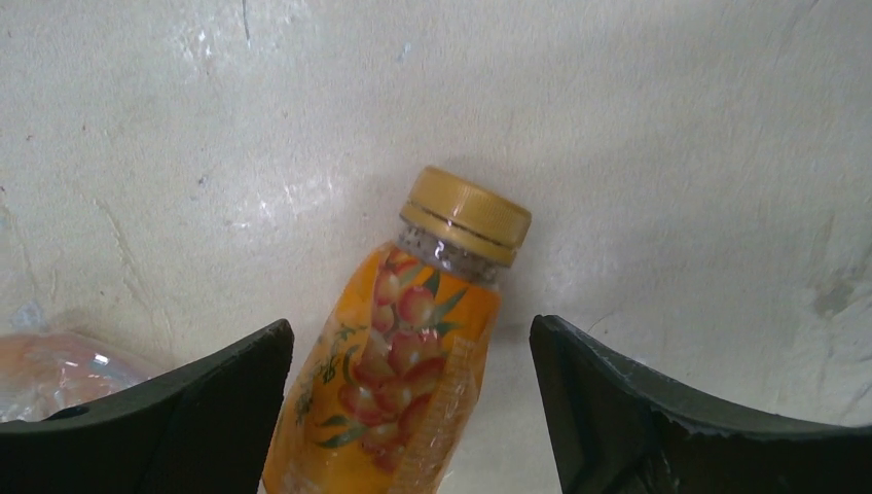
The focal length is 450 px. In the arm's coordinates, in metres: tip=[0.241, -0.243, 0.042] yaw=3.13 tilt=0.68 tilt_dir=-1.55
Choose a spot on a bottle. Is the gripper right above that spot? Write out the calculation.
Bottle: at (383, 396)
Where the gripper would land: (419, 322)
Gap right in the image ≈ -0.008 m
Gap up in the image ≈ -0.011 m
Image right, in the arm's axes = (cos(yaw), sin(yaw)) = (cos(3.13), sin(3.13)) = (-1.000, 0.012)
Image up, in the arm's axes = (-sin(yaw), cos(yaw)) = (-0.012, -1.000)
Move = gap right × image right + gap up × image up = -0.008 × (-1.000, 0.012) + (-0.011) × (-0.012, -1.000) = (0.008, 0.011) m
Target = tip + move = (0.241, -0.243) + (0.008, 0.011) = (0.249, -0.232) m
Distance to move = √(0.008² + 0.011²) = 0.014 m
Lined up (within 0.02 m)? 0.014 < 0.02, so yes
